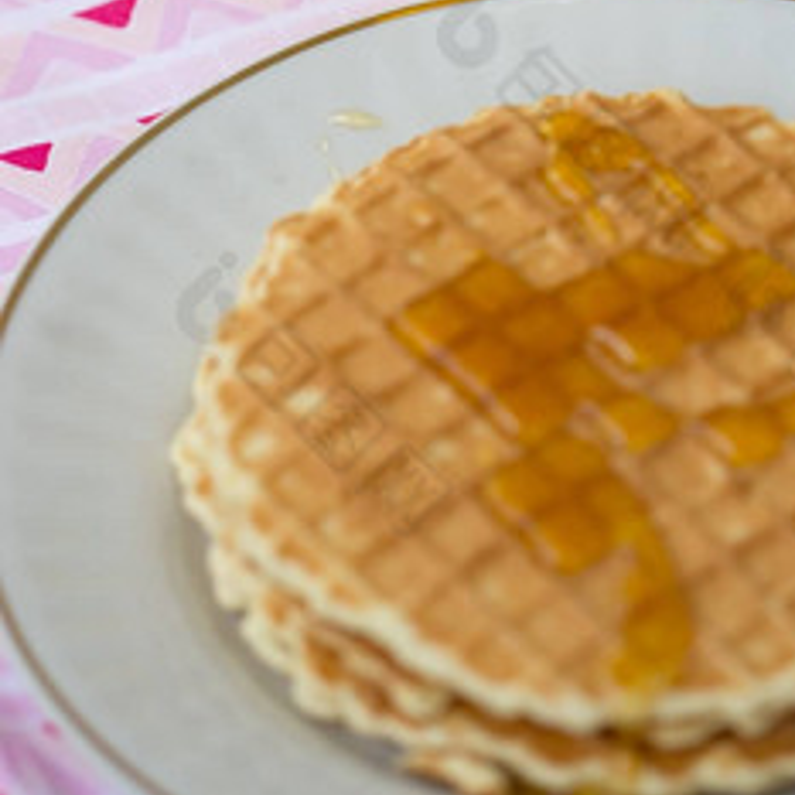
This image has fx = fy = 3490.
estimated depth of the stack of waffle at (x=639, y=455) - 49.7 centimetres
